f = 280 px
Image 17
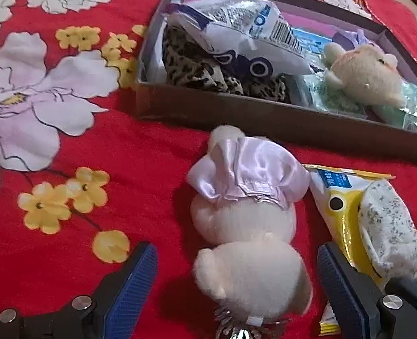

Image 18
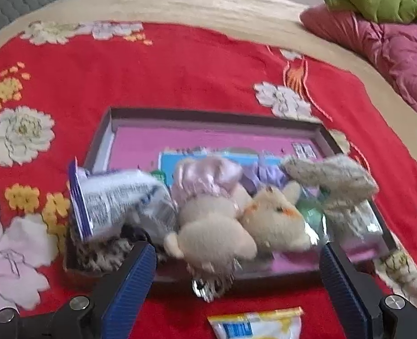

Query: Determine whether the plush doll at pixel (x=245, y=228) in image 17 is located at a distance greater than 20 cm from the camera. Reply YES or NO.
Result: NO
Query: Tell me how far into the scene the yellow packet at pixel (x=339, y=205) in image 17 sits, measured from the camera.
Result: About 15.1 cm
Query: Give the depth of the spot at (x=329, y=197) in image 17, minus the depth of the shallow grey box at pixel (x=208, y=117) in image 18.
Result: -21.0 cm
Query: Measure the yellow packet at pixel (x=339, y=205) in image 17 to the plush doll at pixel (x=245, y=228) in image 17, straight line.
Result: About 6.8 cm
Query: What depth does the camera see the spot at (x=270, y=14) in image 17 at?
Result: About 16.0 cm
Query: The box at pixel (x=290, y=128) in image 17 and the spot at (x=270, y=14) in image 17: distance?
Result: About 7.8 cm
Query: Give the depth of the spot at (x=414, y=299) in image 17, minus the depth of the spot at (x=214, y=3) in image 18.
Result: -89.6 cm
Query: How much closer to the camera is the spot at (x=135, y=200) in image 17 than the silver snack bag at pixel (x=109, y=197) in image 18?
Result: 3.4 cm
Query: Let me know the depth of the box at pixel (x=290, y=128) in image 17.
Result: About 17.7 cm
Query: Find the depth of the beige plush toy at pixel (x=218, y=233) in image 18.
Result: About 18.2 cm
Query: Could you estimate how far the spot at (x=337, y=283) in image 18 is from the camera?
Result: About 8.7 cm
